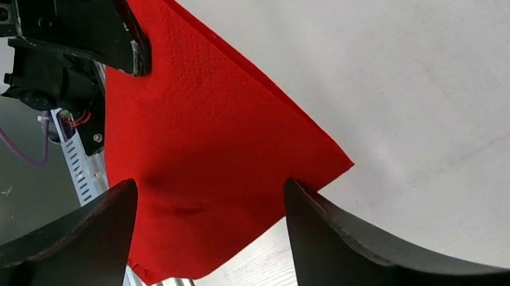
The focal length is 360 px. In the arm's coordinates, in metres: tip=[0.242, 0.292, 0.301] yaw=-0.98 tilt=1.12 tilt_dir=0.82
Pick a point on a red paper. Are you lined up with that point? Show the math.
Red paper: pixel (208, 136)
Going straight down, the gripper lands at: (212, 189)
Gap right in the picture ≈ 0.006 m
Gap up in the picture ≈ 0.019 m
Picture right, in the arm's axes = (cos(yaw), sin(yaw)) = (cos(-0.98), sin(-0.98)) = (0.557, -0.830)
Picture up, in the arm's axes = (-sin(yaw), cos(yaw)) = (0.830, 0.557)
Move = gap right * picture right + gap up * picture up = 0.006 * (0.557, -0.830) + 0.019 * (0.830, 0.557) = (0.019, 0.006) m
New position = tip + move = (0.242, 0.292) + (0.019, 0.006) = (0.261, 0.298) m
Distance to move = sqrt(0.019^2 + 0.006^2) = 0.01992 m
Lined up (within 0.02 m)? 0.01992 < 0.02, so yes
